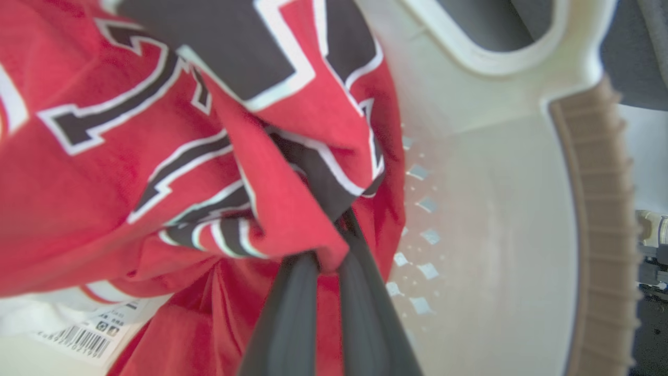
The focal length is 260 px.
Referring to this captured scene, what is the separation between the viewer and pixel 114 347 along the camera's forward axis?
0.141 m

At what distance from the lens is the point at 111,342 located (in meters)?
0.140

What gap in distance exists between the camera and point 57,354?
12.9 centimetres

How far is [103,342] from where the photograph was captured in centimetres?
13.9

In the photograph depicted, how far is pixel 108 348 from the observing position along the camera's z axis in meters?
0.140

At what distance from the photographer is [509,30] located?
237mm

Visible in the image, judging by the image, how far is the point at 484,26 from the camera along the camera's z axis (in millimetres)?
241
